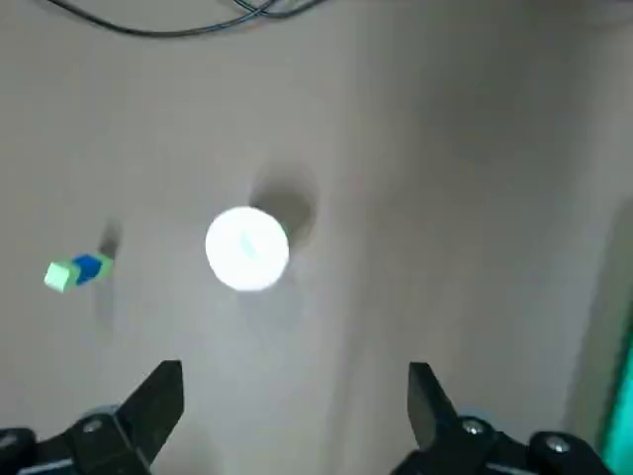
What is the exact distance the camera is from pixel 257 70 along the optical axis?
1.363 feet

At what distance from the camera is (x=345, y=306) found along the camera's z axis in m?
0.441

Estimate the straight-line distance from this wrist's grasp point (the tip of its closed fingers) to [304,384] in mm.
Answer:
322

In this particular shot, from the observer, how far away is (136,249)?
17.71 inches

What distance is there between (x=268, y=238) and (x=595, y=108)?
0.365 m

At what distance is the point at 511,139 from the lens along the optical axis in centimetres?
40.6

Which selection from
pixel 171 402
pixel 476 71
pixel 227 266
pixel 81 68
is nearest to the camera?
pixel 171 402

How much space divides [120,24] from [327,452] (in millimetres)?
550

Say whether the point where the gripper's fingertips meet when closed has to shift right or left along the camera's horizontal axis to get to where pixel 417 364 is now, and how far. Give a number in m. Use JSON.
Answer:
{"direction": "right", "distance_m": 0.044}

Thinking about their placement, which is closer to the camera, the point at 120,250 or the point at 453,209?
the point at 453,209

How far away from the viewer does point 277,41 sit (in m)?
0.410

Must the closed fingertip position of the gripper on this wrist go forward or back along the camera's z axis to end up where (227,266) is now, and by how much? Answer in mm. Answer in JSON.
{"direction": "forward", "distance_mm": 193}

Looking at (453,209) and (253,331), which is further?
(253,331)

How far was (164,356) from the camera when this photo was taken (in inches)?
18.27

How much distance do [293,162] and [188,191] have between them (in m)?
0.125

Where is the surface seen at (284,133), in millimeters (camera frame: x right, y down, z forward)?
(-37, -121, 422)

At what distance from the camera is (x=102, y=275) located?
0.446 m

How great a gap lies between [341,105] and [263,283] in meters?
0.210

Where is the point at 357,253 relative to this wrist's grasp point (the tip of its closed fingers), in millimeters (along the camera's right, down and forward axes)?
(52, -38, 277)

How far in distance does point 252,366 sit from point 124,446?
39.0 cm

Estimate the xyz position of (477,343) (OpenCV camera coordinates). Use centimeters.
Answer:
(18.1, 11.5, 43.6)

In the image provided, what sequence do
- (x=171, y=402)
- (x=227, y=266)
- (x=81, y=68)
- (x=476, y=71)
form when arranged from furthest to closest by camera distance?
(x=81, y=68)
(x=476, y=71)
(x=227, y=266)
(x=171, y=402)

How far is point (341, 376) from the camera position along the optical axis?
1.482 feet

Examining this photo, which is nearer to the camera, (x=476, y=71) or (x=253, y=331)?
(x=476, y=71)

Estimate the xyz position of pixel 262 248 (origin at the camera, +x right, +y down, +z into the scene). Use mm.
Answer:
(-50, 5, 346)

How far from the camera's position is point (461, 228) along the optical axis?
0.421m

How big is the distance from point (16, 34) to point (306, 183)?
366mm
